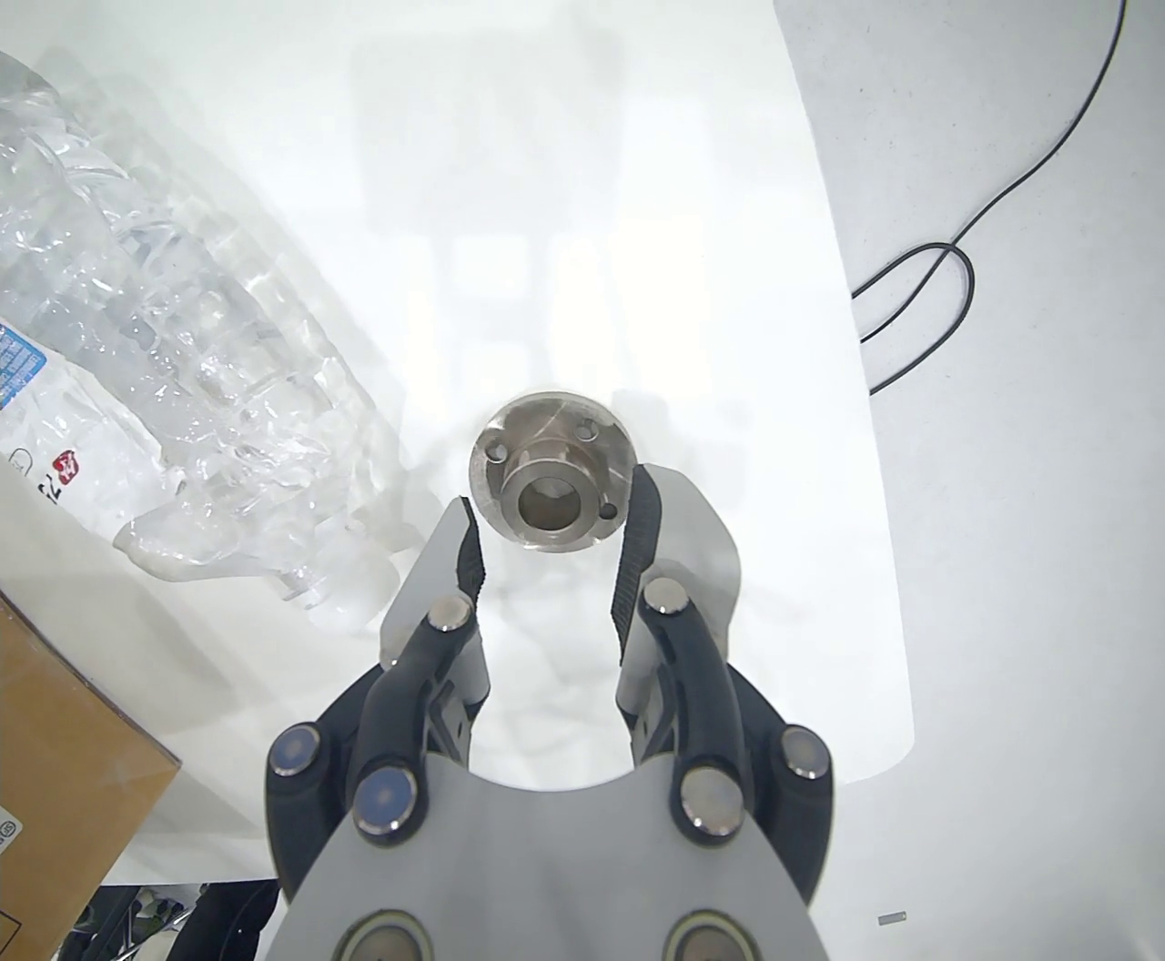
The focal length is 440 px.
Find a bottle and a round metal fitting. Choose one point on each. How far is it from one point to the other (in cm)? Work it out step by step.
Bottle: at (268, 431), depth ≈ 12.2 cm
Round metal fitting: at (552, 461), depth ≈ 13.4 cm
Gap in the image plane ≈ 7.9 cm
Depth gap = 13.4 − 12.2 = 1.2 cm
Total distance = √(gap in the image plane² + depth gap²) = √(7.9² + 1.2²) = 8.0 cm
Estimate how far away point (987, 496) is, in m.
0.730
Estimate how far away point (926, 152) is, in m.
0.526
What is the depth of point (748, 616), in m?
0.177
